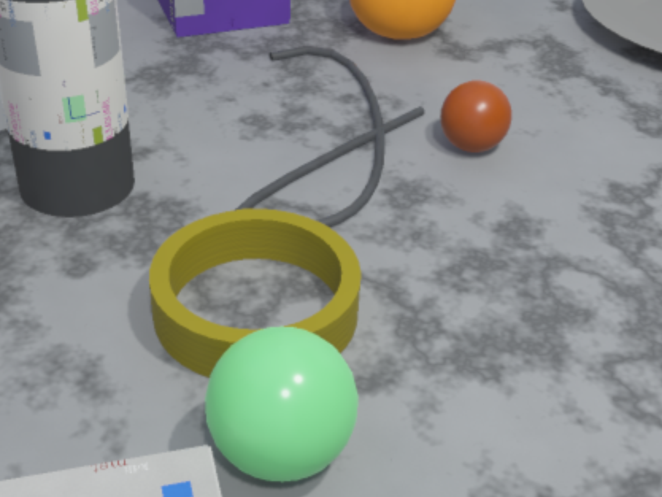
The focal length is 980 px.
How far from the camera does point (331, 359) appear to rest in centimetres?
35.3

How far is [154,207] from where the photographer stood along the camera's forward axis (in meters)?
0.508

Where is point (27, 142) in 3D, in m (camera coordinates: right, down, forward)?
(-0.146, -0.051, 0.474)

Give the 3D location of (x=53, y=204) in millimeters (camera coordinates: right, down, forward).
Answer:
(-140, -22, 494)

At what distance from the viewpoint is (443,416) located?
0.402m

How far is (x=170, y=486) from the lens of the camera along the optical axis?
1.093 ft

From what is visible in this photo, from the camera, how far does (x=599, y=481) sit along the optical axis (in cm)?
37.8

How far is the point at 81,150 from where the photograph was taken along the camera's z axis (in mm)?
476

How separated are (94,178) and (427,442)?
21.6 centimetres

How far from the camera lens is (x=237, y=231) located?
465 mm

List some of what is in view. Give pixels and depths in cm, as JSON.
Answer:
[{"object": "ball", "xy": [281, 404], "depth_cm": 33.7}]

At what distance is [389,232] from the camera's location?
499 millimetres
